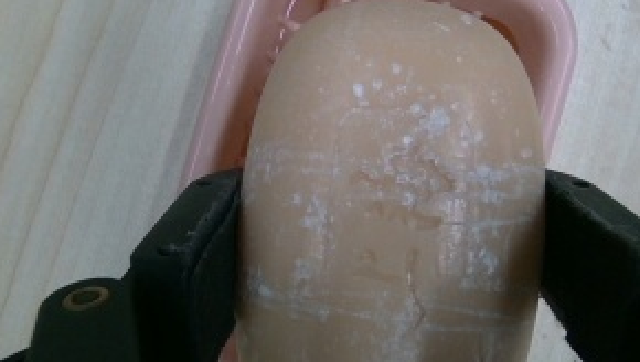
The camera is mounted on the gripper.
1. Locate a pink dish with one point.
(241, 73)
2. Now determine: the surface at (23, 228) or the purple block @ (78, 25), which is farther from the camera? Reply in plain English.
I can't spot any purple block.
